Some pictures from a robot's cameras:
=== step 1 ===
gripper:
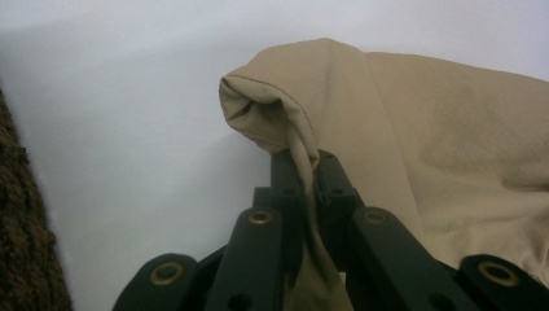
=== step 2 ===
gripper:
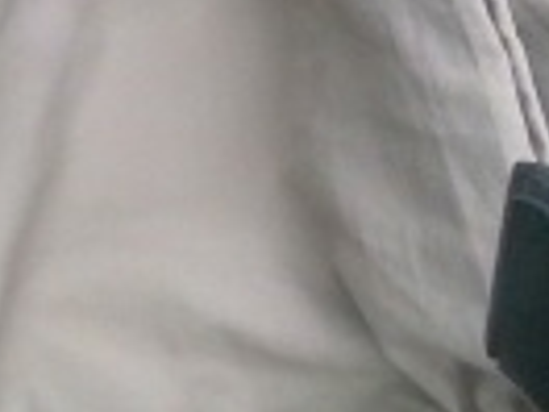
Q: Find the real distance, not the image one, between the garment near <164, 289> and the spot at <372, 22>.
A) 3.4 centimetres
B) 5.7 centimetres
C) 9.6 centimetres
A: C
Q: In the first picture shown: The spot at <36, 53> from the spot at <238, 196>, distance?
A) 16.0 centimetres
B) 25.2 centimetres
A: A
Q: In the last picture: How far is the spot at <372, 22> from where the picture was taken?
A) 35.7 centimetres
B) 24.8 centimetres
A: B
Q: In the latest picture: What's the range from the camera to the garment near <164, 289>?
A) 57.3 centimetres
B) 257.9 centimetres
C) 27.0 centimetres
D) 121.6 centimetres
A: C
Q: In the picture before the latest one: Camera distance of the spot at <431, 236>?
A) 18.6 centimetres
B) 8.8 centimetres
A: A
